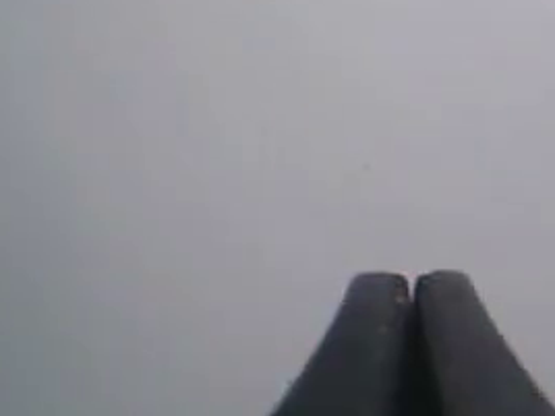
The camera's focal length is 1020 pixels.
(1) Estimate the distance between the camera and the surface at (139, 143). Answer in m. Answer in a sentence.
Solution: The depth is 0.354 m.
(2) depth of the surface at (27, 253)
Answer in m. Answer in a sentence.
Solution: That's 0.363 m.
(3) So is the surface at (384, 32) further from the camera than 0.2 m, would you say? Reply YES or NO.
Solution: YES.
